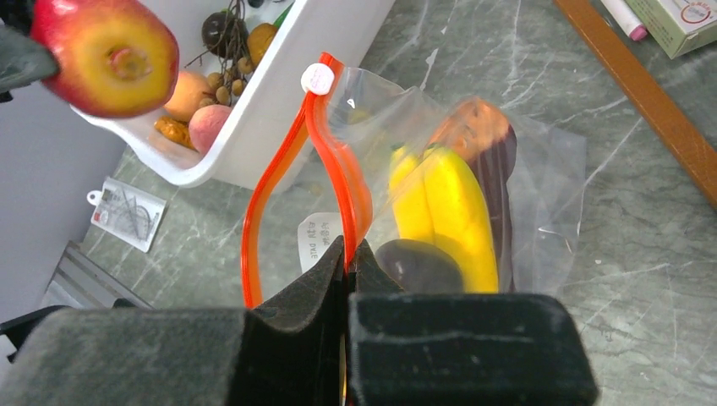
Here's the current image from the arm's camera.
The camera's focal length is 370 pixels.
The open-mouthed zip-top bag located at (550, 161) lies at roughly 33.6 cm from the camera.
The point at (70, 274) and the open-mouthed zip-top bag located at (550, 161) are 73.6 cm apart.
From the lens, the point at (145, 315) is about 3.2 cm away.
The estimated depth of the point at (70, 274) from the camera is 60.9 cm.
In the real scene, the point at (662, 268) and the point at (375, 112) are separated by 26.2 cm, point to point.
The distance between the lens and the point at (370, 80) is 19.3 cm.
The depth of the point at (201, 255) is 49.4 cm.
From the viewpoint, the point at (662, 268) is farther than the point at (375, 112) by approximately 8.6 cm.
